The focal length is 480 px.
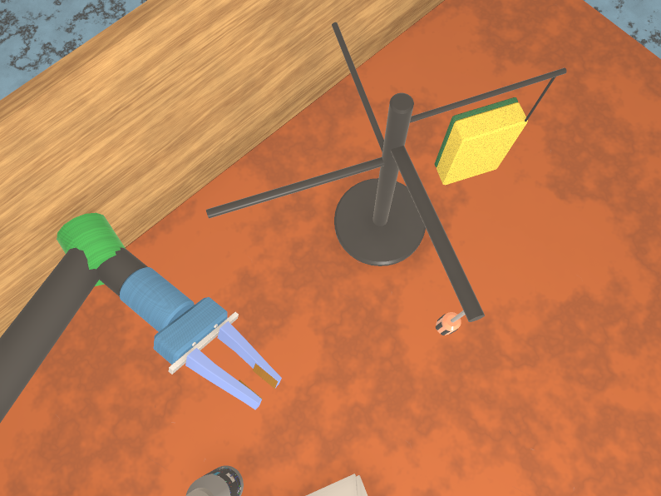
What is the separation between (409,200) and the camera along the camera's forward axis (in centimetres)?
66.2

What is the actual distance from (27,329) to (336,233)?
1.212ft

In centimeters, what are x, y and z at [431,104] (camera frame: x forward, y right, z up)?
(71.9, 15.1, 21.3)

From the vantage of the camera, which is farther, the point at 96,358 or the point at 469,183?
the point at 469,183

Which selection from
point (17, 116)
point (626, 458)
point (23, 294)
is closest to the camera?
point (17, 116)

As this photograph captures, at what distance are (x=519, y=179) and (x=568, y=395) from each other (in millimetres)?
292

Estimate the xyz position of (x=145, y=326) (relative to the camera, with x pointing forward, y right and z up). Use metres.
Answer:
(0.638, -0.244, -0.103)

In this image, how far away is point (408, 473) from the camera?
0.577m

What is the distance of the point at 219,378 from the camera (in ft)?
1.692

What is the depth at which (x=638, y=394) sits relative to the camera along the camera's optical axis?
593mm

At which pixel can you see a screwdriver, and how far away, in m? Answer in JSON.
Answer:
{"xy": [449, 323], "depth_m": 0.450}

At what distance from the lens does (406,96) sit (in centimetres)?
39.3

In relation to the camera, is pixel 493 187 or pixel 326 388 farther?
pixel 493 187

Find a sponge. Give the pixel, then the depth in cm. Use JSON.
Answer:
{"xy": [479, 140], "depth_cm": 51.0}

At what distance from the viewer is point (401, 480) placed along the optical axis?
1.886 ft

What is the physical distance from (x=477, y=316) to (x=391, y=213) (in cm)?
30.1

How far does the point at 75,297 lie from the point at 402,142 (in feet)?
1.280

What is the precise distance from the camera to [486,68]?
0.734 m

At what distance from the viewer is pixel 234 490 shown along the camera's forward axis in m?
0.532
